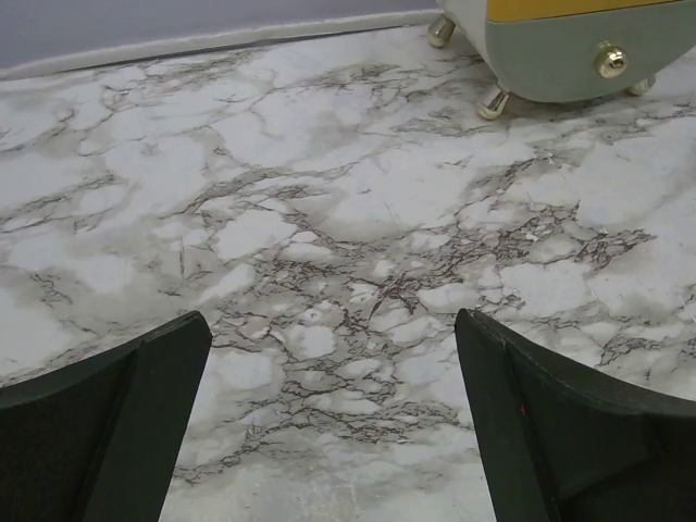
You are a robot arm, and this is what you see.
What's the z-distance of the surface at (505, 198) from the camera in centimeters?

32.8

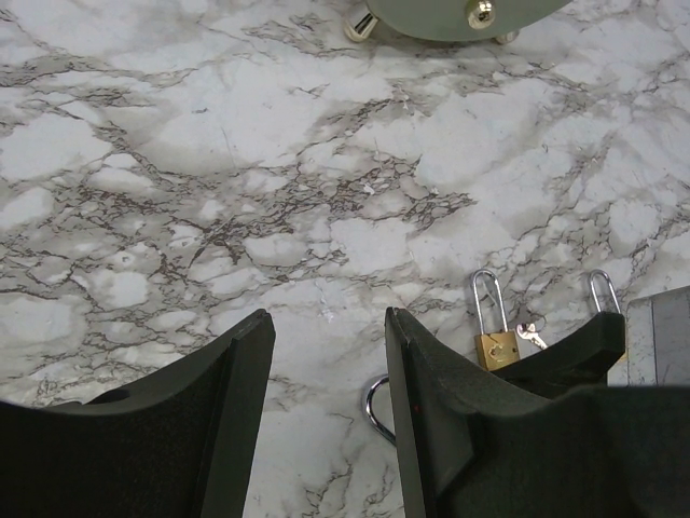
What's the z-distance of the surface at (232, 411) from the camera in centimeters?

9.7

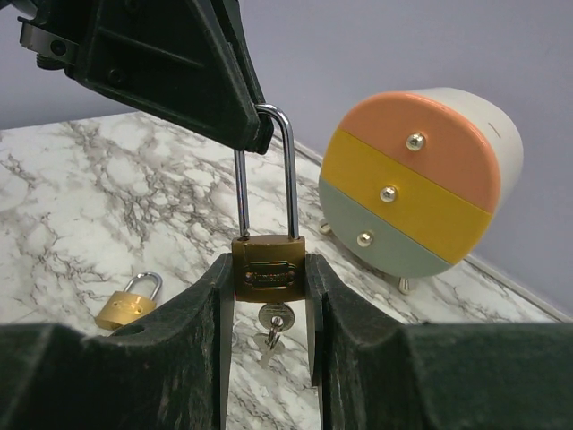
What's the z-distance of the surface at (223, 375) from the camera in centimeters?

11.7

